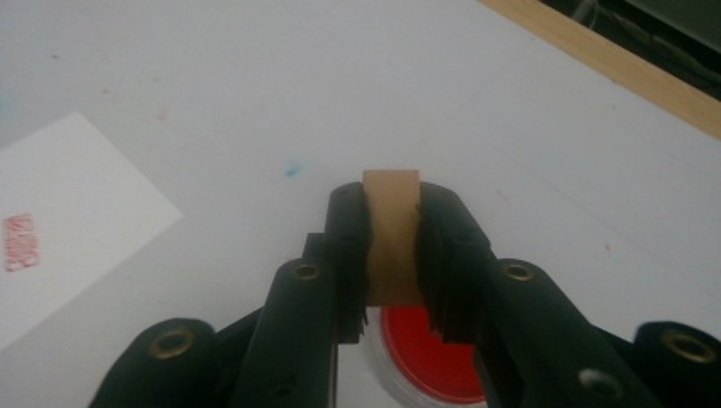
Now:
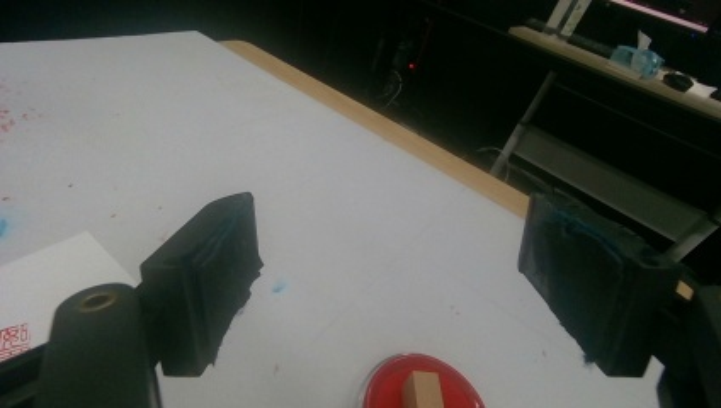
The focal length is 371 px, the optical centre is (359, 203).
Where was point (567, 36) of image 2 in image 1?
out of view
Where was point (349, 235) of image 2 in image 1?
[379, 106]
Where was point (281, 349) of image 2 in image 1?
[295, 240]
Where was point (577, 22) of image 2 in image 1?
out of view
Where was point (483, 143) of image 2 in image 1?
out of view
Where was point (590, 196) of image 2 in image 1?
[704, 43]
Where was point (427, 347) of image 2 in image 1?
hidden
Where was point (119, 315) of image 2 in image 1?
on the gripper
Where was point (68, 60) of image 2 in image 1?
out of view
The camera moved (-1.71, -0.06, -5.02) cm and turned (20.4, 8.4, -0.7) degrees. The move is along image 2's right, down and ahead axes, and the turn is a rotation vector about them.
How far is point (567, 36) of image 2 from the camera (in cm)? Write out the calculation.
Match in image 1: out of view, so can't triangulate
Depth ~ 119.6 cm
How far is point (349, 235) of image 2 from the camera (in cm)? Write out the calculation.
Match in image 1: (379, 106)
Lens distortion: small
Without the rotation = (379, 106) rotated by (-20.4, -8.4, 0.7) degrees = (324, 240)
Parallax in x = 324 - 349 = -25 px
Pixels from centre = 324 - 359 = -35 px
Depth = (focal length * move right - pixels from centre * move ahead) / parallax = (371 * (-1.71) - (-35) * (-5.02)) / (-25) = (-634.41 - 175.7) / (-25) = -810.11 / (-25) = 32.4 cm
